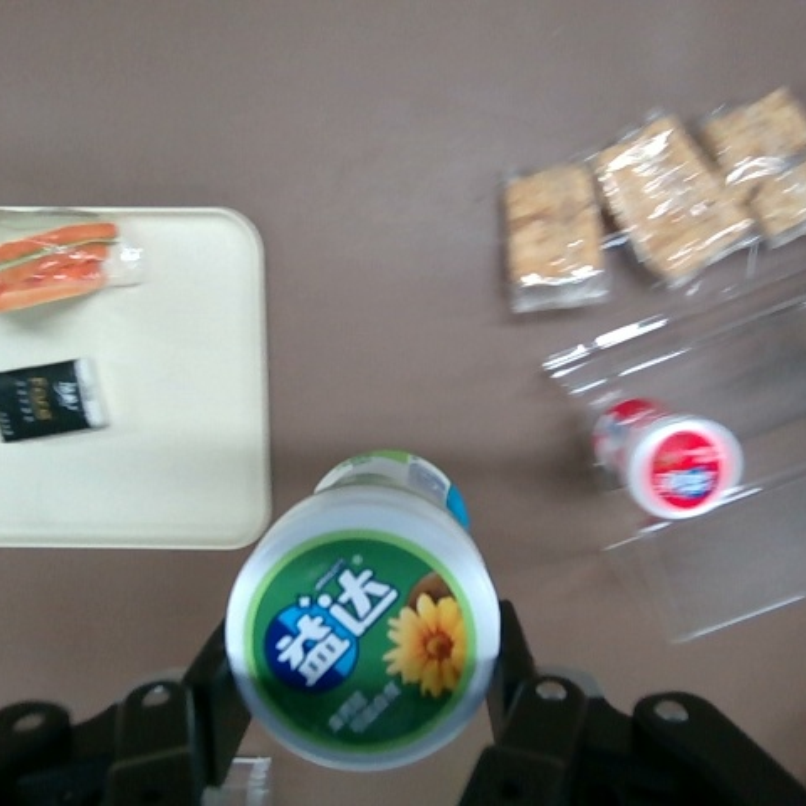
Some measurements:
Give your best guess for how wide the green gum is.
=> ~2.1 in
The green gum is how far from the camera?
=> ~4.9 in
